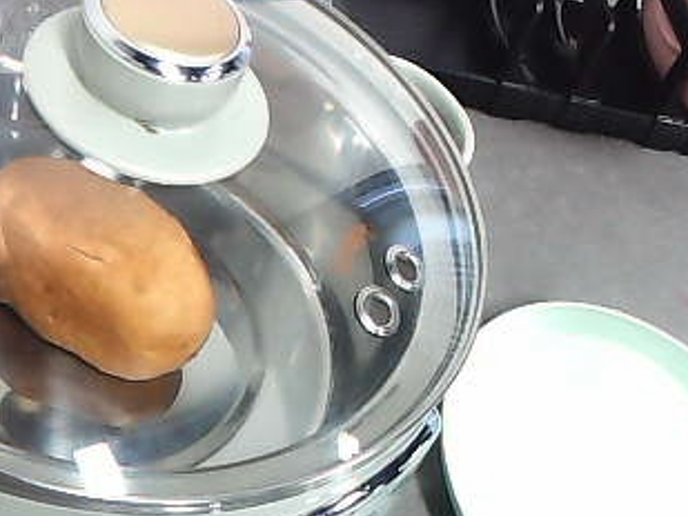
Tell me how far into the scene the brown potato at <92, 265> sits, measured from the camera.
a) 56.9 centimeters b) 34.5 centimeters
b)
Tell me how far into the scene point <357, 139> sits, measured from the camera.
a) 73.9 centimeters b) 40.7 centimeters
b)
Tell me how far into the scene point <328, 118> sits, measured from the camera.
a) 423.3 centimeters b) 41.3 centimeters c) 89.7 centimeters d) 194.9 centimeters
b)
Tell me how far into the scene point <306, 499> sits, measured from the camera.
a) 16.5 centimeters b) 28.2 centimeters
b)
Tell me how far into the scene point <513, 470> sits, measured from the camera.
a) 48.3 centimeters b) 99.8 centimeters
a)
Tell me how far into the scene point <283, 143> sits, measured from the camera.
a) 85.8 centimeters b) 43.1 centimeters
b)
